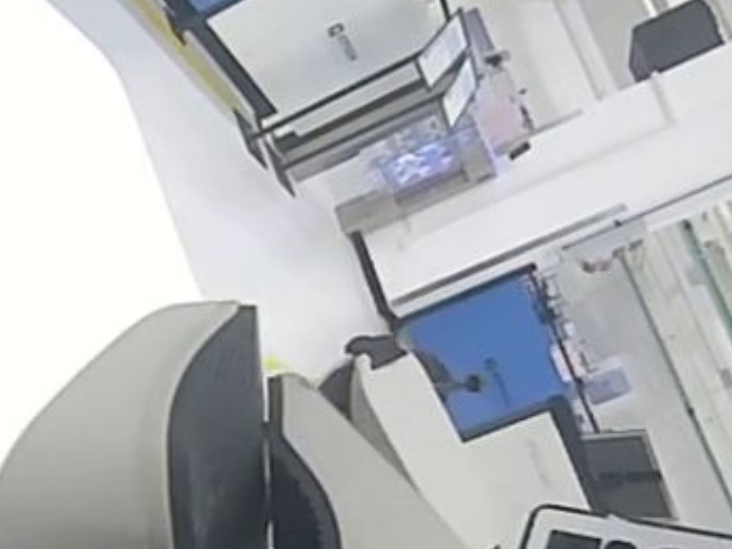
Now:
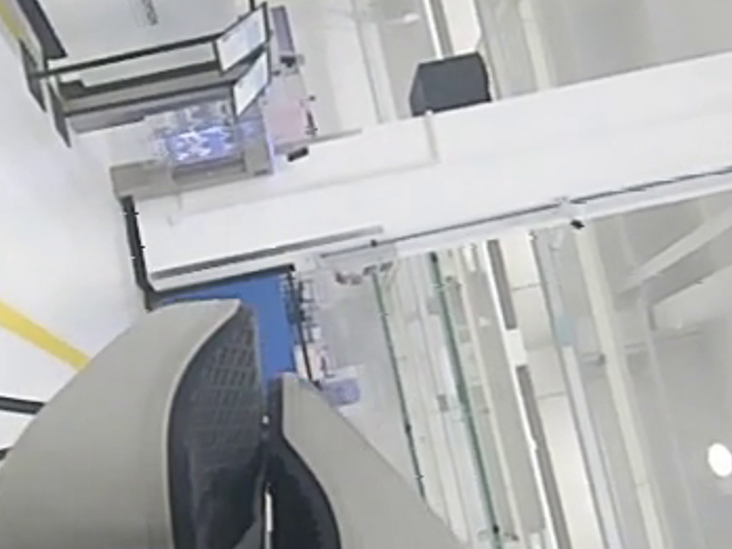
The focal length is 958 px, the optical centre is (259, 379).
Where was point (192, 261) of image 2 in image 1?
[429, 282]
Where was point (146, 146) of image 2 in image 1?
[365, 179]
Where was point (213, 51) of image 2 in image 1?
[416, 70]
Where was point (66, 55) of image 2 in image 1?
[276, 111]
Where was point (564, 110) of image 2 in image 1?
out of view
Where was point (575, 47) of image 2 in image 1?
out of view
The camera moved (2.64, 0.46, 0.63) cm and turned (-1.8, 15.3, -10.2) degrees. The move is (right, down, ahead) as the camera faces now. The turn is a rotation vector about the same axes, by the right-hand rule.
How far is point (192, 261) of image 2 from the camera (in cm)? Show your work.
In image 1: (429, 282)
Lens distortion: small
Without the rotation = (429, 282) rotated by (1.8, -15.3, 10.2) degrees = (190, 262)
Parallax in x = 190 - 192 = -2 px, too small to triangulate
Depth: about 352.1 cm
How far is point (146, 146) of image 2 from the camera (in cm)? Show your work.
In image 1: (365, 179)
Lens distortion: small
Without the rotation = (365, 179) rotated by (1.8, -15.3, 10.2) degrees = (146, 146)
Parallax in x = 146 - 146 = 0 px, too small to triangulate
Depth: about 408.0 cm
